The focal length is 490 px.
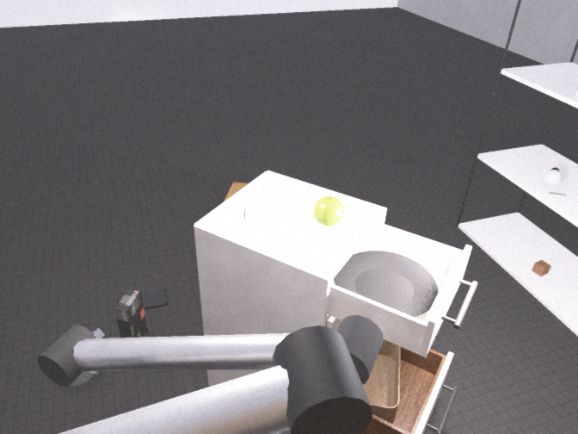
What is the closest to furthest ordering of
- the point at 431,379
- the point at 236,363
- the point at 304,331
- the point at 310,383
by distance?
the point at 310,383 < the point at 304,331 < the point at 236,363 < the point at 431,379

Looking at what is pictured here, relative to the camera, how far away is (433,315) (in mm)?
859

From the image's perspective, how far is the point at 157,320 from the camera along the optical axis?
4.996 ft

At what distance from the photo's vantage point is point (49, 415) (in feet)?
4.060

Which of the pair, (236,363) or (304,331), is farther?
(236,363)

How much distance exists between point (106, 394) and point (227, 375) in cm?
34.0

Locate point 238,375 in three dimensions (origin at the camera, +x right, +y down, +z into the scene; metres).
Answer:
(-0.127, 0.397, 1.226)

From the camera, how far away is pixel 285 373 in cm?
58.0

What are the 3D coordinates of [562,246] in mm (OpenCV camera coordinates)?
(1048, 113, 1900)

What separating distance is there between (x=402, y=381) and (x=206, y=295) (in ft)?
1.754

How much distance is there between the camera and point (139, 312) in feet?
4.579

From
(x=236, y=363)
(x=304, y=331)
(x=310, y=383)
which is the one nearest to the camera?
(x=310, y=383)

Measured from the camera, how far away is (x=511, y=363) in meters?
1.436

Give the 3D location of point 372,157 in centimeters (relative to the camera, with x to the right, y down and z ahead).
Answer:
(42.8, -30.7, 251.1)

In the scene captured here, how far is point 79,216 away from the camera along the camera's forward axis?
6.505 ft

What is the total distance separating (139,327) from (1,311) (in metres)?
0.497

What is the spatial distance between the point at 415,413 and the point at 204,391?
727 mm

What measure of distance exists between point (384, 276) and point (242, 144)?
1672 mm

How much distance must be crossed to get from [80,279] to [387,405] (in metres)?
1.103

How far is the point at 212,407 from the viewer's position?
57.0 cm

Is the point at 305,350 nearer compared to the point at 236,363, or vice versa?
the point at 305,350

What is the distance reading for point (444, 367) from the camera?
1.158 metres

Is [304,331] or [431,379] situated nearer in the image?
[304,331]
